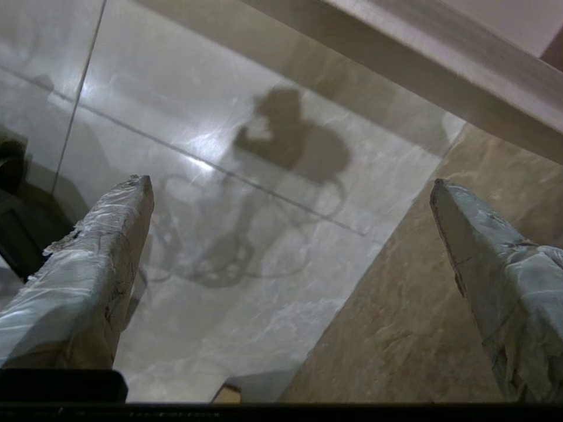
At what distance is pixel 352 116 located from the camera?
594 mm

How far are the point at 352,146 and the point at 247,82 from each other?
0.193 metres

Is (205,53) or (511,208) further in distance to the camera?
(205,53)

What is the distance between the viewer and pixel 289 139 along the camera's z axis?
23.93 inches

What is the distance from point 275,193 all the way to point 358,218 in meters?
0.150

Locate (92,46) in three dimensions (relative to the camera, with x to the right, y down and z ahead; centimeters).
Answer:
(-28.2, -24.7, 54.9)

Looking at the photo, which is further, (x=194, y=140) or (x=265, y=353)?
(x=265, y=353)

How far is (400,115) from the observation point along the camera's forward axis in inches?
23.38

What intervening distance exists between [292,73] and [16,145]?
44.6cm

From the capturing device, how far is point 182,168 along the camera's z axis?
2.048 feet

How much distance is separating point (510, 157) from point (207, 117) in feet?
1.394

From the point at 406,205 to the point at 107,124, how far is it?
1.671 ft

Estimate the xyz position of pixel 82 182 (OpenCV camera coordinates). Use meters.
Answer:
(-0.341, -0.049, 0.631)

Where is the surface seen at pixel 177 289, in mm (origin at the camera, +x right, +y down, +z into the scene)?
(-201, 151, 719)

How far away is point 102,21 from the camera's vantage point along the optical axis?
1.758 feet

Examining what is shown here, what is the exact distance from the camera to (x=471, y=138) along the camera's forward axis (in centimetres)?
57.1

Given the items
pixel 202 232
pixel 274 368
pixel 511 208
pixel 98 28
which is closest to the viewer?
pixel 511 208

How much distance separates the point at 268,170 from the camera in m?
0.626

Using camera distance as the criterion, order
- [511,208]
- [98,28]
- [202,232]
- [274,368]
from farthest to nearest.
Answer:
[274,368] > [202,232] > [98,28] > [511,208]

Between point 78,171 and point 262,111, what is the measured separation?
12.92 inches

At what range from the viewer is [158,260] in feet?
2.274

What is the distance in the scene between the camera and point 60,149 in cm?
60.7
